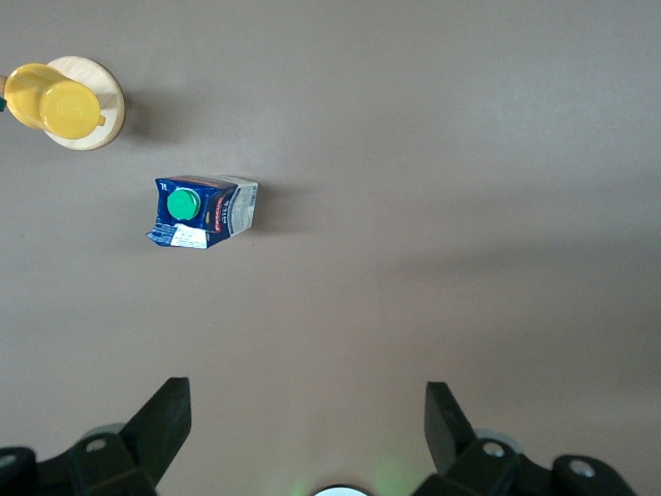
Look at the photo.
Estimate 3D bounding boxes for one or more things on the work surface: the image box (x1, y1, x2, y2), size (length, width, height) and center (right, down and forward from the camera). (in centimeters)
blue milk carton: [147, 176, 258, 249], [8.0, 7.5, 20.6], [-14.8, -5.6, 52.0] cm

